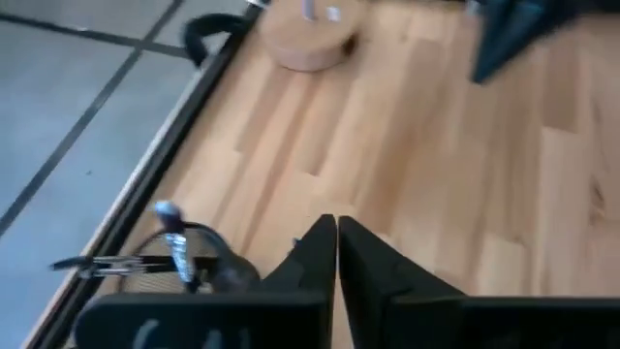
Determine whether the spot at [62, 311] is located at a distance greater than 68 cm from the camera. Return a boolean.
false
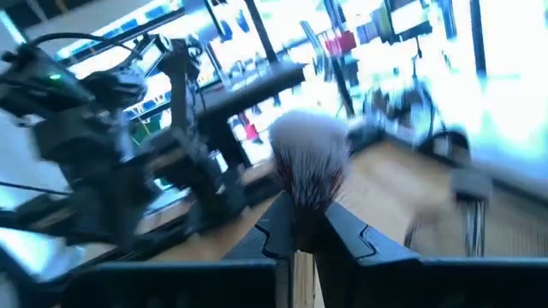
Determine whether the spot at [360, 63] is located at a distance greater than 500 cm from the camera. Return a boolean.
false
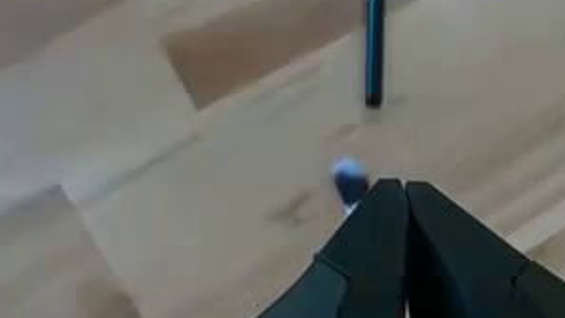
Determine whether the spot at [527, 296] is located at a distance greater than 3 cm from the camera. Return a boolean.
true
